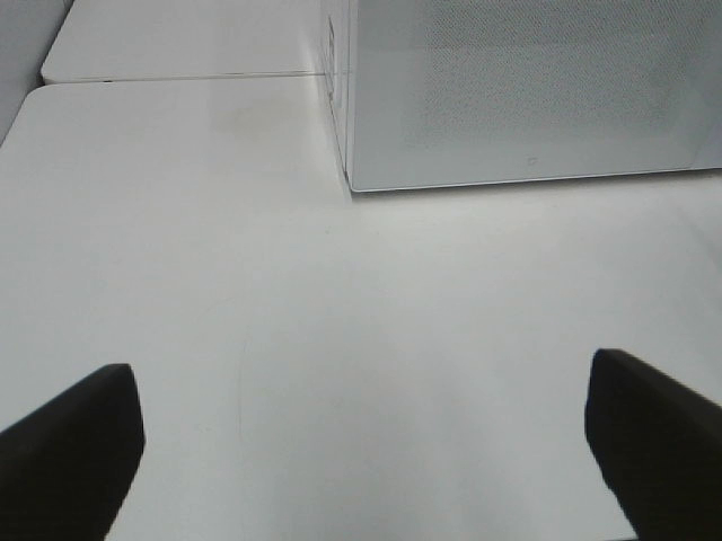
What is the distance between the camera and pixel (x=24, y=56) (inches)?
20.1 inches

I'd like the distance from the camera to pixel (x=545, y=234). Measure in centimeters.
42.1 centimeters

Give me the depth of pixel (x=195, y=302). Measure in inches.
14.6 inches

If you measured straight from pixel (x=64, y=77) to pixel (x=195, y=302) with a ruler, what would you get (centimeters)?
31.0 centimeters

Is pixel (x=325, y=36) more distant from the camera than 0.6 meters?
no

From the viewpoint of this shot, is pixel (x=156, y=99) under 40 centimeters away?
no

